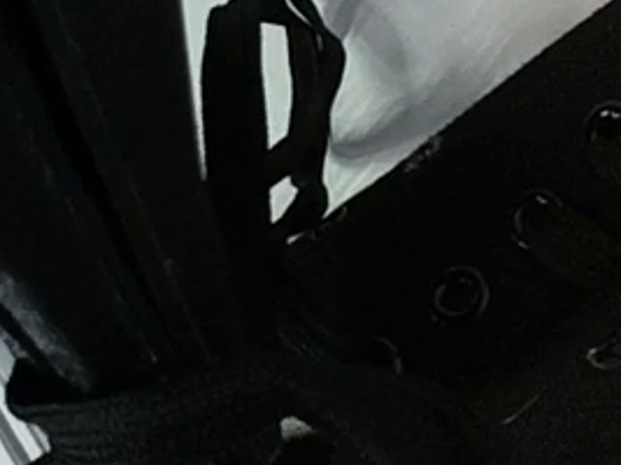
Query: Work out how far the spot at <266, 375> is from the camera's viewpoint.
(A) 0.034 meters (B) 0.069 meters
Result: B
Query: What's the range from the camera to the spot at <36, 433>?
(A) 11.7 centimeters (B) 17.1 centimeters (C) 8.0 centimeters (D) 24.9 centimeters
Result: D
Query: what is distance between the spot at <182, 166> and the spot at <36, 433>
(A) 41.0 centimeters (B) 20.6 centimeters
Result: B
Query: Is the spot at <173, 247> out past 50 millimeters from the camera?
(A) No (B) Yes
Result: B
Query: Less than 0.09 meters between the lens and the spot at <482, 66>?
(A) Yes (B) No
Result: B
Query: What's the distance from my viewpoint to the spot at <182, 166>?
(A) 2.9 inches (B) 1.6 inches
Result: A
